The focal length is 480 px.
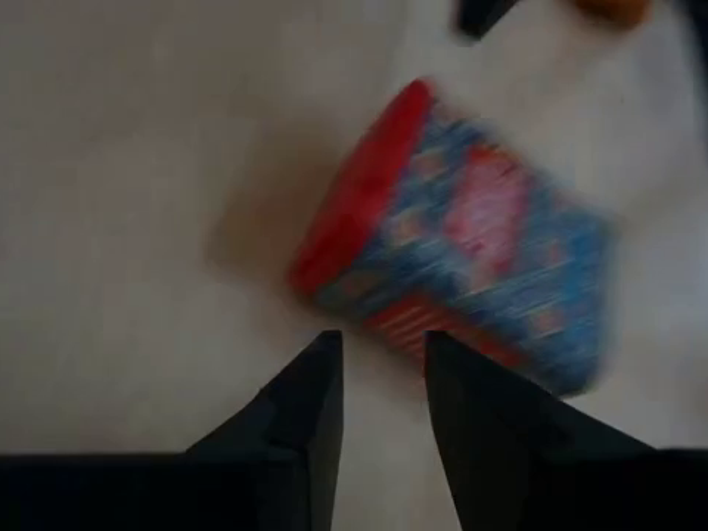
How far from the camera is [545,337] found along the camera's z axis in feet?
0.399

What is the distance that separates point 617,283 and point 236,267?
0.592 feet

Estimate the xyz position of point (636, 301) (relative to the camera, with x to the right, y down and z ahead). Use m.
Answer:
(0.134, 0.017, 0.228)

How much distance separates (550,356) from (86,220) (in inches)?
4.98

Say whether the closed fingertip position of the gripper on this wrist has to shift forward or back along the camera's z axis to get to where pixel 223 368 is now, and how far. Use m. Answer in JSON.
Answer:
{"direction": "forward", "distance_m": 0.018}

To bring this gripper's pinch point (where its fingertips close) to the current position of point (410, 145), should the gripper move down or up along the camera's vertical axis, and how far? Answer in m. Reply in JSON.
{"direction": "up", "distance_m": 0.051}

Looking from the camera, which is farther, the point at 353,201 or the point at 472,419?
the point at 353,201

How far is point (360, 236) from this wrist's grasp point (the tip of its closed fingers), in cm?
2.7

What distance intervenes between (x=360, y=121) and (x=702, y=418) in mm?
202

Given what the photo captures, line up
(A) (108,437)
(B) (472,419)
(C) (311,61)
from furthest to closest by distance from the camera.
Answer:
(C) (311,61), (A) (108,437), (B) (472,419)

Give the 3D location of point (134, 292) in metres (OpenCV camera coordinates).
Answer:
(-0.058, 0.007, 0.124)

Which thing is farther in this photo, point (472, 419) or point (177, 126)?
point (177, 126)

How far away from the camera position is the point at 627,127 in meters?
0.292

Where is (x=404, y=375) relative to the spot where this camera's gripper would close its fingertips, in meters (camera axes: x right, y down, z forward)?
(0.009, 0.015, 0.044)

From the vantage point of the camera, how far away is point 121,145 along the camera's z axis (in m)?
0.138

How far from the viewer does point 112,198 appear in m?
0.131

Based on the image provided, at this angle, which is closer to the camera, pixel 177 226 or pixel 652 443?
pixel 177 226

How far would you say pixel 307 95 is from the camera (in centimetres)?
18.1

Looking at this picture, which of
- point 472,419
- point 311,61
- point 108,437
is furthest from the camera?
point 311,61

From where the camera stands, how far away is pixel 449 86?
0.225 meters

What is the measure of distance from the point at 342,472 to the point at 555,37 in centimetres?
28.5

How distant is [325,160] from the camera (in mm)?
172

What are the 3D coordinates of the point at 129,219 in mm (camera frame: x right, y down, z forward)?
(-63, -13, 131)

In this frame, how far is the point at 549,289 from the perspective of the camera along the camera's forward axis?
0.419ft

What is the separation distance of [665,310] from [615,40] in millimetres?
205

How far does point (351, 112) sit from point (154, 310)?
0.109 m

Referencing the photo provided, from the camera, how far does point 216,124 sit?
0.512 feet
